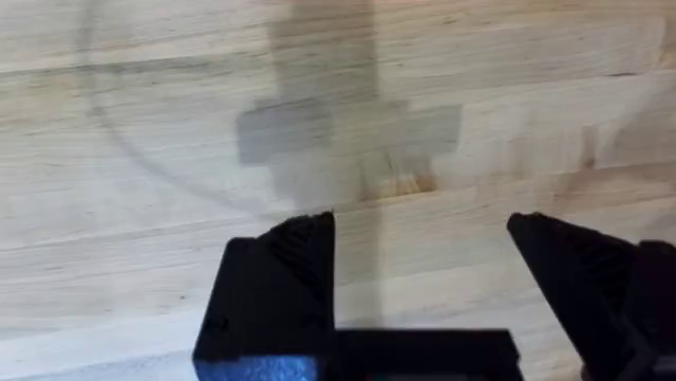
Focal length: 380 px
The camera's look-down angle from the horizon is 66 degrees.
